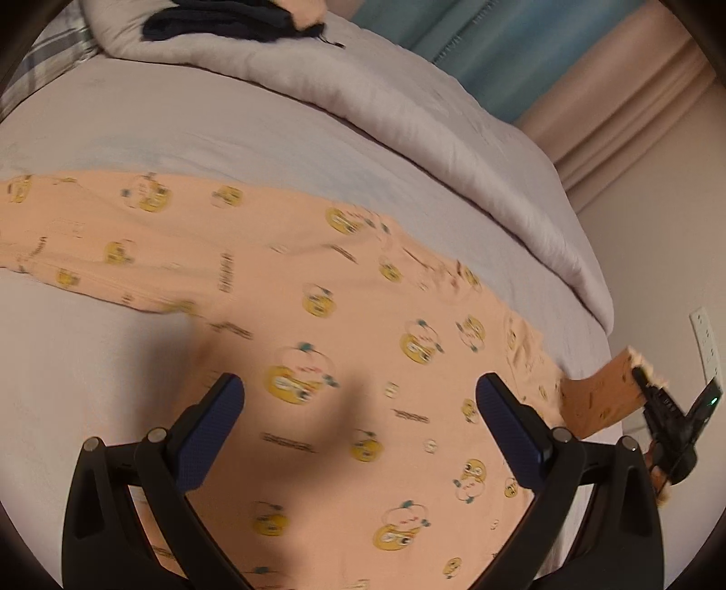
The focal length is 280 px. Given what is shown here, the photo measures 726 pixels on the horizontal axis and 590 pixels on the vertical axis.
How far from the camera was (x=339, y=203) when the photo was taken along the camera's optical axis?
270mm

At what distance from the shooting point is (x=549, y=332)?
1.312 ft

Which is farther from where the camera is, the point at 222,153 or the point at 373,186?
the point at 373,186

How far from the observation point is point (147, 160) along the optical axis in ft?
0.587

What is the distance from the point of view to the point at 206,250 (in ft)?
0.595

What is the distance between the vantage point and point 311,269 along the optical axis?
0.723 ft

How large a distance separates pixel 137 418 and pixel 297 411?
10.7 cm

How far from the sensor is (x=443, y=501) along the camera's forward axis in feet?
0.586

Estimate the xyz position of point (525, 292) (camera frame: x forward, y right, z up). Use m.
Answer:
(0.412, 0.265, 0.008)

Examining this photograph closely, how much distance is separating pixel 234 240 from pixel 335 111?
0.278 m

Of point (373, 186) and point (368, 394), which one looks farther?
point (373, 186)

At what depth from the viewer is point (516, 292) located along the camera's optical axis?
0.389 m

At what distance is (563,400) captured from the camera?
355 mm

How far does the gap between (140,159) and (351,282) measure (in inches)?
9.26

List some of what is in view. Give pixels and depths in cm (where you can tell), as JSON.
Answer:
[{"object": "grey duvet", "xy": [408, 113], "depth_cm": 36.1}, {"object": "peach shirt", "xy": [317, 327], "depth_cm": 20.1}, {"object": "bed", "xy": [91, 363]}]

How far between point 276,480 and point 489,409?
13.3 centimetres

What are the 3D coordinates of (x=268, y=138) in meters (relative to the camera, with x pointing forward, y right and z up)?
(0.267, -0.107, 0.176)

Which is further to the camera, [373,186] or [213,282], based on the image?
[373,186]
